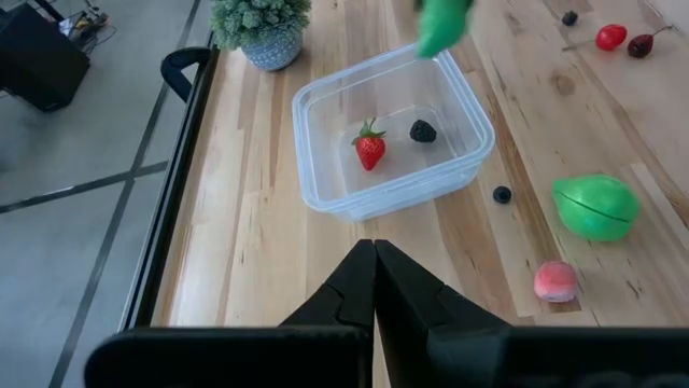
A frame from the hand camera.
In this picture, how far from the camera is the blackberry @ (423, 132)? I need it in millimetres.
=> 359mm.
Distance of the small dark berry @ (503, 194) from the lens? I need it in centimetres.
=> 30.9cm.
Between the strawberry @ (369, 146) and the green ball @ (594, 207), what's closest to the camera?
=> The green ball.
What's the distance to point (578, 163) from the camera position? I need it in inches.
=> 11.9in.
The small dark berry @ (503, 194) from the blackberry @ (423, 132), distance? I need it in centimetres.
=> 10.2cm.
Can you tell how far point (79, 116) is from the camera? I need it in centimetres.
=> 284.0cm.
